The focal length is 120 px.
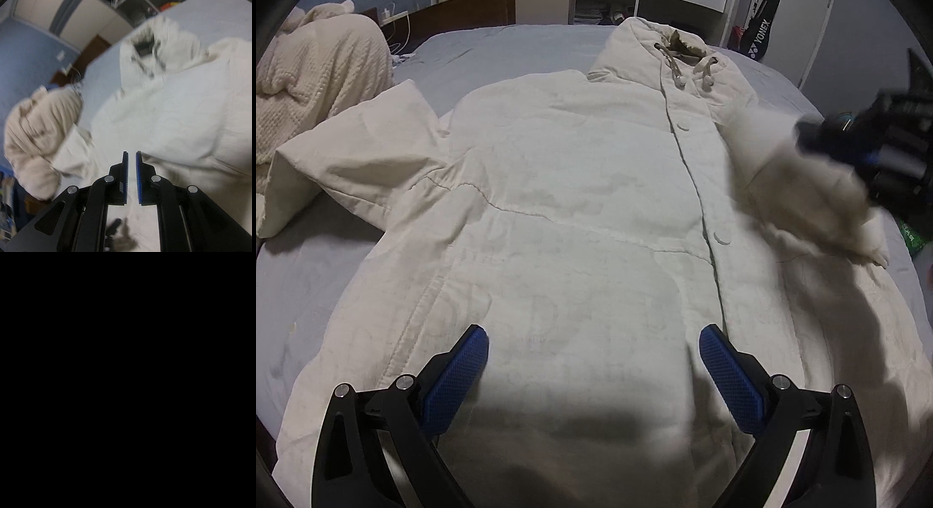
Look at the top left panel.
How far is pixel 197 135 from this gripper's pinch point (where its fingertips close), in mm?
110

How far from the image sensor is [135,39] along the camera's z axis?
31.6cm

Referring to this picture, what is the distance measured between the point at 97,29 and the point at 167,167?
1667mm

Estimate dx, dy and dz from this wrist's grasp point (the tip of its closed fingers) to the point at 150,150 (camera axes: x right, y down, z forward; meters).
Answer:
(0.039, 0.010, 0.095)

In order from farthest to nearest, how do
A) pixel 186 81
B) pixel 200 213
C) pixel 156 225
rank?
pixel 186 81 > pixel 156 225 > pixel 200 213

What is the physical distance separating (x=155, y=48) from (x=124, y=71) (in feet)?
0.384

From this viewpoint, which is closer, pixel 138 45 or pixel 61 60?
pixel 138 45

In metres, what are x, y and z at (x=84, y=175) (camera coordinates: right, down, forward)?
(-0.132, 0.154, 0.334)

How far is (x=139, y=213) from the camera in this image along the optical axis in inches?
6.94

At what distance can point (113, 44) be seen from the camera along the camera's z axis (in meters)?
1.328

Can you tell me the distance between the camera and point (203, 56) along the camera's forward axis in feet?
0.597

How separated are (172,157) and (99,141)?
0.240 metres

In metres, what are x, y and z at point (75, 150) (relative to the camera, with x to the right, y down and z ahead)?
(-0.176, 0.085, 0.385)

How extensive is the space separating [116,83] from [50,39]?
1.725 meters

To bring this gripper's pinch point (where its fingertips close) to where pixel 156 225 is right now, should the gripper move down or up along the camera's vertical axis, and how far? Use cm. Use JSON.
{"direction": "down", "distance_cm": 12.8}

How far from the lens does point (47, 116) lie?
624 millimetres

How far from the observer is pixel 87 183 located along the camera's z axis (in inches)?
11.94

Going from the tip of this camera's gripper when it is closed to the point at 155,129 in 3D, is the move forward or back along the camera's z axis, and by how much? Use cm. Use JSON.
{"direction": "forward", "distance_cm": 10.6}

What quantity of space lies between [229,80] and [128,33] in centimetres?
146.5

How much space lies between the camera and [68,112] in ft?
2.324

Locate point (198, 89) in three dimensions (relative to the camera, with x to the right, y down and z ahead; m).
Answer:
(0.132, -0.068, 0.184)

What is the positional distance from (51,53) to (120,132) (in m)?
1.737

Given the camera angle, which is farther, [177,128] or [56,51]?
[56,51]

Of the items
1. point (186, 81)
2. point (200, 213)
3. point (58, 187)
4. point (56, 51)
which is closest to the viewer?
point (200, 213)

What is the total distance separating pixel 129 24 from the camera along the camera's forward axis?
1.018m

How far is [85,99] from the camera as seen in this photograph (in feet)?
2.674

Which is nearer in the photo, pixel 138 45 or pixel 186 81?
pixel 186 81
